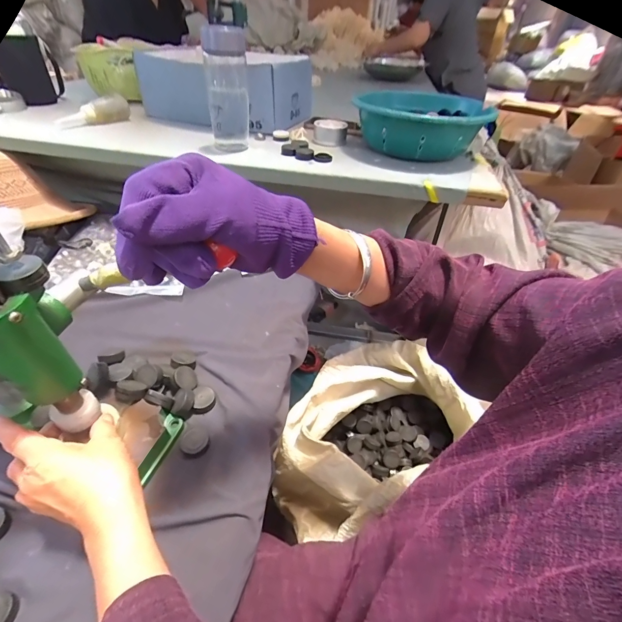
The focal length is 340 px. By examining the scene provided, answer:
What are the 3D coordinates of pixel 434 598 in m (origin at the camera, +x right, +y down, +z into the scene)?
(0.079, 0.184, 0.215)

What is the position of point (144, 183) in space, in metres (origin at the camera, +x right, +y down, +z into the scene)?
(-0.097, -0.075, 0.197)

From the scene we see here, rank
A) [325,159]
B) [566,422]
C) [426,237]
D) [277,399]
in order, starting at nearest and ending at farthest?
1. [566,422]
2. [277,399]
3. [325,159]
4. [426,237]

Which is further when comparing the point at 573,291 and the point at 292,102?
the point at 292,102

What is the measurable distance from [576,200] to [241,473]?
1332 mm

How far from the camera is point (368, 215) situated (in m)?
0.696

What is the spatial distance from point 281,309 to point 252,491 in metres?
0.294

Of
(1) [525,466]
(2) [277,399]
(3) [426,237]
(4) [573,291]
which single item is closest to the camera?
(1) [525,466]

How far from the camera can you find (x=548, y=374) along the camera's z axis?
0.780 feet

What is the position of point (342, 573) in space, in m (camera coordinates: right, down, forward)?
(0.035, 0.298, 0.382)

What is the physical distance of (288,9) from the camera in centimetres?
196.4

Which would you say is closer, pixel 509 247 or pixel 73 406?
pixel 73 406

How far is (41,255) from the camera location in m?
0.628

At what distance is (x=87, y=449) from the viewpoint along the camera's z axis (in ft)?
0.957

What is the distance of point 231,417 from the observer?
0.423 metres

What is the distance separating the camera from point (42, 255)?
62.8 centimetres

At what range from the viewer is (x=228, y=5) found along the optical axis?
4.774 ft

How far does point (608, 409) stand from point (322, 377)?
571mm

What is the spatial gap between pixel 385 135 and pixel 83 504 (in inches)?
25.54

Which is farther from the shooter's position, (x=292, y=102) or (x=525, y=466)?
(x=292, y=102)

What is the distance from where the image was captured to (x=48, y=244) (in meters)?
0.637

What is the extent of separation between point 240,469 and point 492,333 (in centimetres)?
29.8

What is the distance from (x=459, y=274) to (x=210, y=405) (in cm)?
33.0
